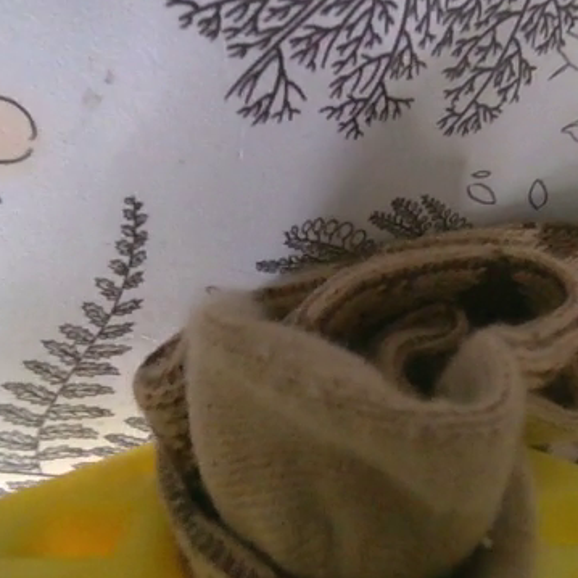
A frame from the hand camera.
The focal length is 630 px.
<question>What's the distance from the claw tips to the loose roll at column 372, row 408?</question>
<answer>4.2cm in a straight line.</answer>
